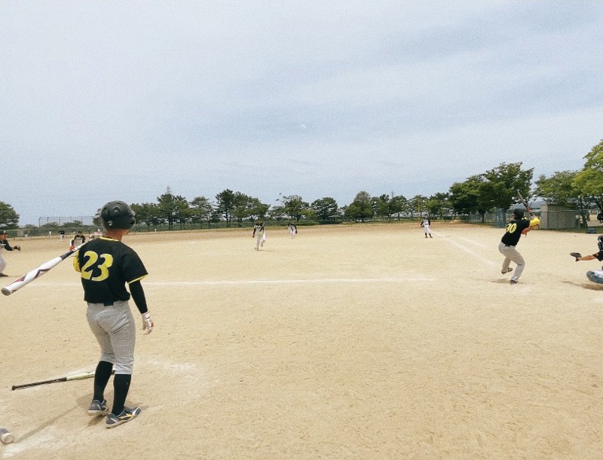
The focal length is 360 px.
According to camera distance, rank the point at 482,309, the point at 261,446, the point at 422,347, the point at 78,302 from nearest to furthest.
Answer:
the point at 261,446 < the point at 422,347 < the point at 482,309 < the point at 78,302

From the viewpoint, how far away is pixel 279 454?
9.22ft

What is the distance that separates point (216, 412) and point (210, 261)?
13168mm

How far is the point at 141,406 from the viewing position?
3.62m

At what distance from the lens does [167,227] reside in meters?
69.6

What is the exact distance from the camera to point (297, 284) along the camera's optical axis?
971cm

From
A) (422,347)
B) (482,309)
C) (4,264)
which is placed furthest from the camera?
(4,264)

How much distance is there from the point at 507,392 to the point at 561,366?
112cm

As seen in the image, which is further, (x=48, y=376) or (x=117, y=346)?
(x=48, y=376)

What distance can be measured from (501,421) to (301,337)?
2.93 meters

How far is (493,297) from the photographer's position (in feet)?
25.2

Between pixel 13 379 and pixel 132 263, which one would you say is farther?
pixel 13 379

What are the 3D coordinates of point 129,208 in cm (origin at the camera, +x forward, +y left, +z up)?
(340, 163, 21)

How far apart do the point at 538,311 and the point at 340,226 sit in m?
60.5

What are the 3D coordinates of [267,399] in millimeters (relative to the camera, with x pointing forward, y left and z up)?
(3668, 342, -1728)

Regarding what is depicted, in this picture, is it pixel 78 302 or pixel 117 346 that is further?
pixel 78 302

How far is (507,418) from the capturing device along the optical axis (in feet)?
10.5

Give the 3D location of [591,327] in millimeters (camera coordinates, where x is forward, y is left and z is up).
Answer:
(5562, -4478, -1502)

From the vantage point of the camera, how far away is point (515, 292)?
8.02 m

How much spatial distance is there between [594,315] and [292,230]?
30.6 meters

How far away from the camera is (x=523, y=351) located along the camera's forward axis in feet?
15.4

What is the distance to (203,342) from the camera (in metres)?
5.44

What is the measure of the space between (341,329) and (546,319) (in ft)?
11.3
